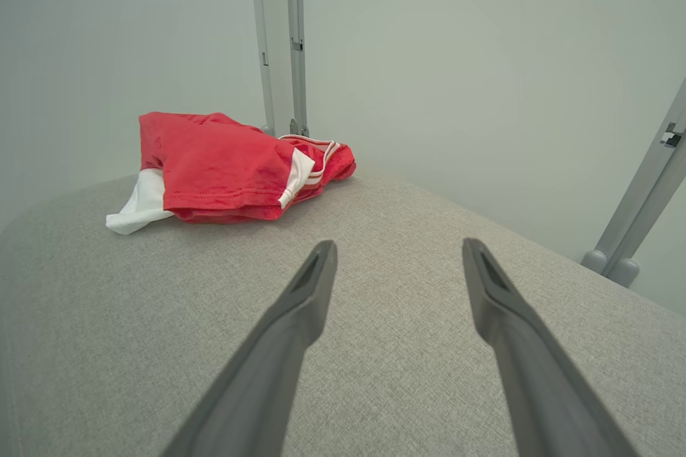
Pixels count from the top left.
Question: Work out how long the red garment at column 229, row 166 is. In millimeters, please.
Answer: 270 mm

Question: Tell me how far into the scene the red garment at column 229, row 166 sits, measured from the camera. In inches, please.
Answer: 12.8 in

